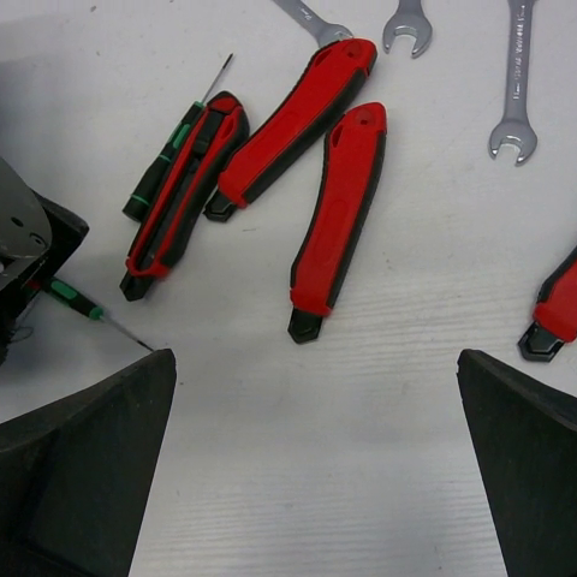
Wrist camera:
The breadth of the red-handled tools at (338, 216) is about three centimetres.
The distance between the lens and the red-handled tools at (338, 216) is twenty-nine centimetres.
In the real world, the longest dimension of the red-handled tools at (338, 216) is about sixteen centimetres.
